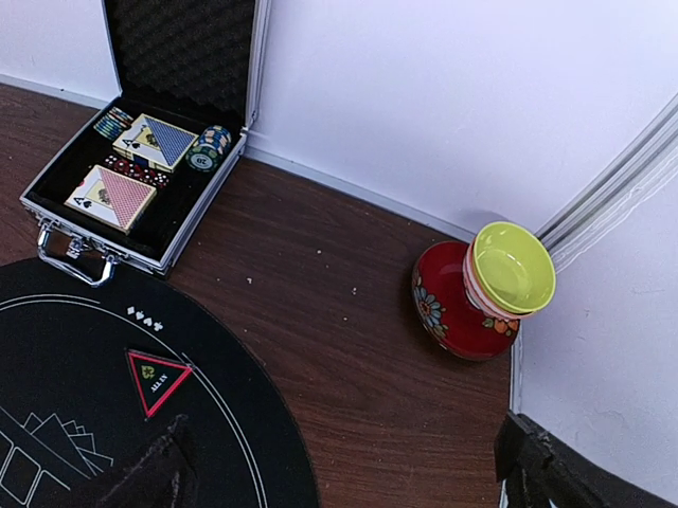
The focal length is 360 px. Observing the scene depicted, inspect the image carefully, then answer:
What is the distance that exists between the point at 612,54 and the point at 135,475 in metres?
0.447

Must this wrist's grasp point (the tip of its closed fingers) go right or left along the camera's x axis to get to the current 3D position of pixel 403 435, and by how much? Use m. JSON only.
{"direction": "right", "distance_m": 0.056}

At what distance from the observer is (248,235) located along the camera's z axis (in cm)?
38.6

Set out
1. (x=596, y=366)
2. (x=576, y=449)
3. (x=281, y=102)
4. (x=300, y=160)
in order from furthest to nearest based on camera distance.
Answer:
1. (x=300, y=160)
2. (x=281, y=102)
3. (x=596, y=366)
4. (x=576, y=449)

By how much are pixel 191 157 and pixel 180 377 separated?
246 millimetres

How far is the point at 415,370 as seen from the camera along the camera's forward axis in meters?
0.361

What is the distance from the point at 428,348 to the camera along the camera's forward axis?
1.243 ft

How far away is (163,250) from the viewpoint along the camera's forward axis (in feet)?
1.030

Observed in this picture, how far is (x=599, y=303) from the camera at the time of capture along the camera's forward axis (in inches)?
13.95

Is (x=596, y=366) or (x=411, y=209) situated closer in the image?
(x=596, y=366)

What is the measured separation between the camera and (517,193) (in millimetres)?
440

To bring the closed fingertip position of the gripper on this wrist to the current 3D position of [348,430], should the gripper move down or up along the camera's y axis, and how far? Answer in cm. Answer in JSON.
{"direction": "down", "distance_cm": 11.3}

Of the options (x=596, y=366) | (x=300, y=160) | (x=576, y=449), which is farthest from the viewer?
(x=300, y=160)

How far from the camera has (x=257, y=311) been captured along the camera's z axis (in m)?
0.345

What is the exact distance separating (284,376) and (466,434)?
0.204 meters

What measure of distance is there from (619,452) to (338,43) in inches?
20.07

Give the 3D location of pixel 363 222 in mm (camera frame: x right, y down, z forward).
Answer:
(24, -35, 444)

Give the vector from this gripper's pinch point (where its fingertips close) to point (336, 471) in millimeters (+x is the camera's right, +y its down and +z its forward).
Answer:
(-9, 145, 192)

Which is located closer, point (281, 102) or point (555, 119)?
point (555, 119)

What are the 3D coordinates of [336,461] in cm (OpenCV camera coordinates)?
(-0.7, 19.2, 28.9)

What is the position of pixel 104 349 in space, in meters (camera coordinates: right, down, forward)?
(-0.221, 0.091, 0.273)

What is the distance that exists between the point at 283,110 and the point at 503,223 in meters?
0.299

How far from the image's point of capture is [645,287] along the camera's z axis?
29.0 centimetres

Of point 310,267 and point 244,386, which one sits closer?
point 244,386

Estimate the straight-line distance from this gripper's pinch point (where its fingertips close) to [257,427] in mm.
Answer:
231

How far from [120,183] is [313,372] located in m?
0.289

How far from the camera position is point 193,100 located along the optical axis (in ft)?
1.329
